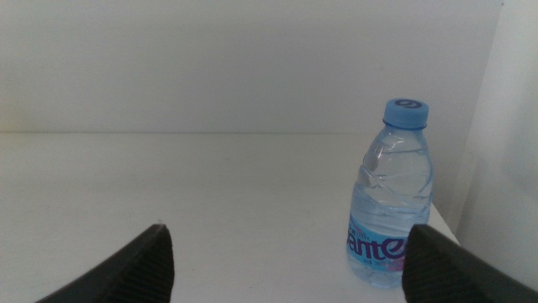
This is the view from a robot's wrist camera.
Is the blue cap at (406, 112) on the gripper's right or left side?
right
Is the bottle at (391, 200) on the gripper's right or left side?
right
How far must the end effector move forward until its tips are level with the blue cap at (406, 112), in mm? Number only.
167
